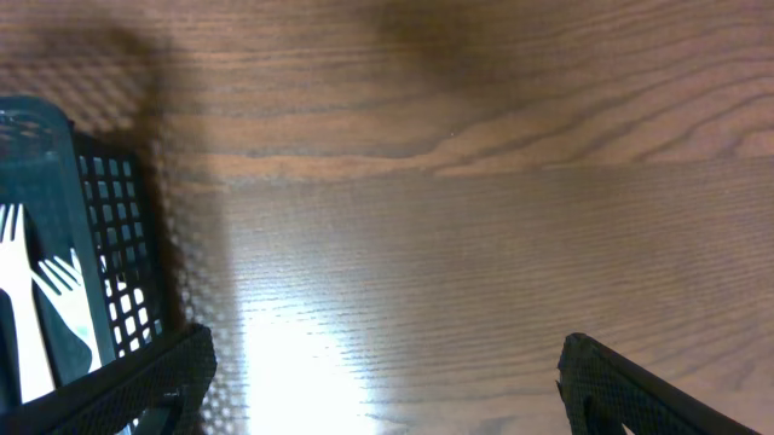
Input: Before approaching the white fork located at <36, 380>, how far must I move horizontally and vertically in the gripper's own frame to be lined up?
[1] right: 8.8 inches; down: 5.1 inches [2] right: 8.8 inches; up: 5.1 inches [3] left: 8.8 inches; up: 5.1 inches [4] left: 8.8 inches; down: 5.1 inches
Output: 4
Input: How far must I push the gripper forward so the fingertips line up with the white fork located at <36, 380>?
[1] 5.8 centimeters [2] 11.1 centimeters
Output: 2
